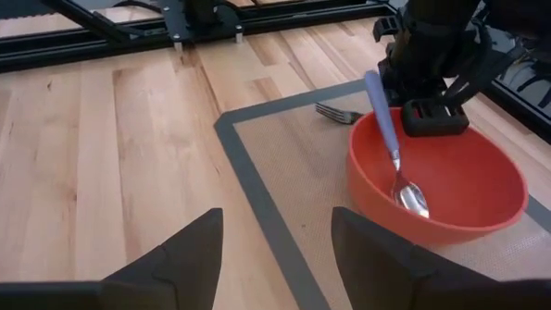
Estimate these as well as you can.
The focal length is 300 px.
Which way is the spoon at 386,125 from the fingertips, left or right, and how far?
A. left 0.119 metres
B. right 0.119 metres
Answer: B
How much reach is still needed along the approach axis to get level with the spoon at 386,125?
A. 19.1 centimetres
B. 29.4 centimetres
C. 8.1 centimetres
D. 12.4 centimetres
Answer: A
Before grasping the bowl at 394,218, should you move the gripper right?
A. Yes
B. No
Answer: A
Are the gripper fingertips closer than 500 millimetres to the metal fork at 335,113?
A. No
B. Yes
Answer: B
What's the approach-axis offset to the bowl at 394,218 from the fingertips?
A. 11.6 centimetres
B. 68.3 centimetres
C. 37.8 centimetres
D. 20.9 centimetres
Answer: A
